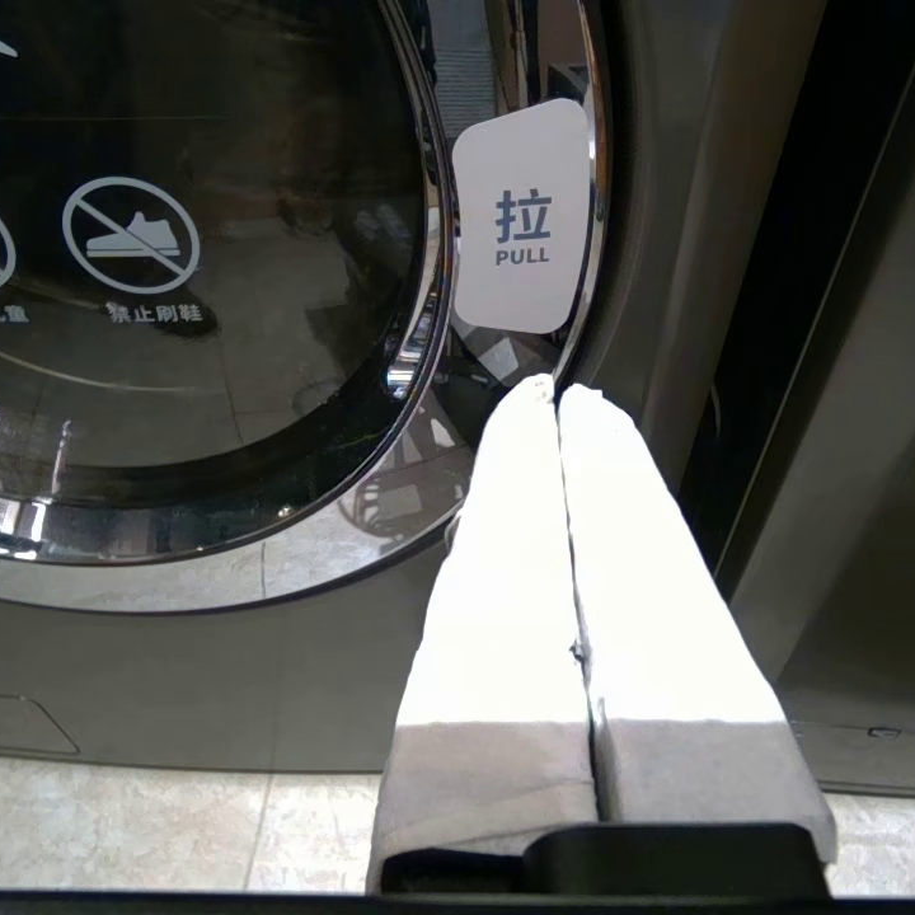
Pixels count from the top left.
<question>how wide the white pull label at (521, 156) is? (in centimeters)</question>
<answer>Roughly 4.9cm.</answer>
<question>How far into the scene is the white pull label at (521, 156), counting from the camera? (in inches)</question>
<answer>Roughly 11.9in.</answer>
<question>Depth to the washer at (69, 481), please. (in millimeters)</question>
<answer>Roughly 453mm.</answer>
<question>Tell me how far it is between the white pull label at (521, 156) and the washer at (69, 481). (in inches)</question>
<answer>Roughly 12.1in.</answer>
